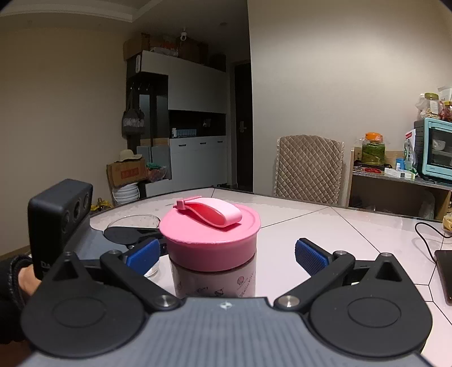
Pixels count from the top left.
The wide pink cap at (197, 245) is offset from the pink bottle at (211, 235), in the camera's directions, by 1.0 cm left, 0.6 cm down and 1.0 cm back.
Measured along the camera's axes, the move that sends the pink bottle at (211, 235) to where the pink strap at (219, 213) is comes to 0.6 cm right, 1.5 cm up and 1.7 cm forward.
